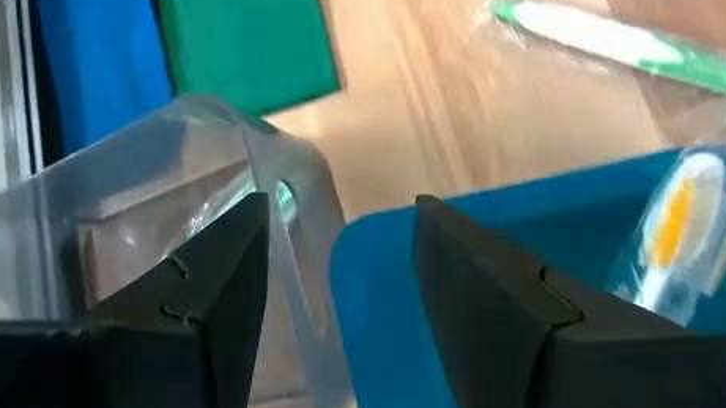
Operator: Looking through the wrist camera, do I go up or down to face the green toothbrush seen at (613, 40) head-on?
A) up B) down
Robot: A
Operator: Say the depth of the green toothbrush seen at (613, 40).
A) 20.0 cm B) 45.6 cm C) 30.2 cm
Robot: A
Operator: Find: distance between gripper tips and the teal bin seen at (567, 215).
A) 1.0 cm B) 2.1 cm C) 8.5 cm D) 4.2 cm
Robot: C
Operator: left or right of the gripper, the green toothbrush seen at (613, 40)?
A) right B) left
Robot: A
